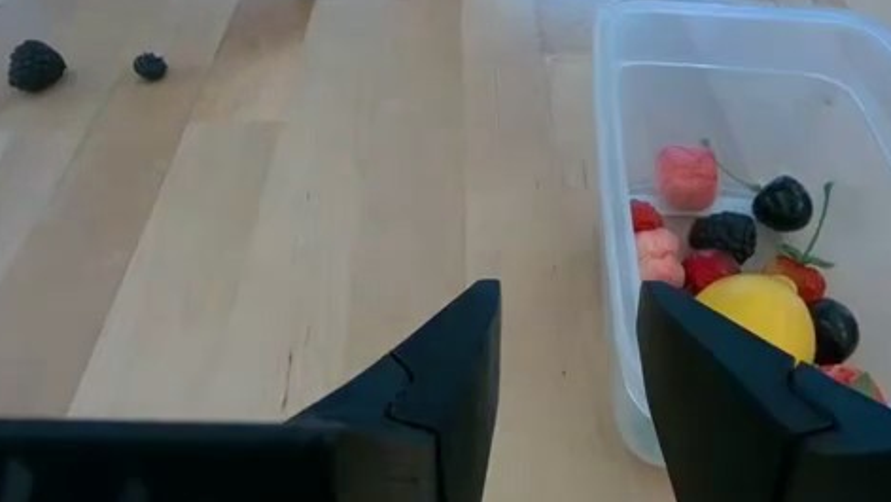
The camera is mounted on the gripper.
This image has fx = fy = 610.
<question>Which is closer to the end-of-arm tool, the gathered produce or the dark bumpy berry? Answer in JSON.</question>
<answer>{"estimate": "gathered produce"}</answer>
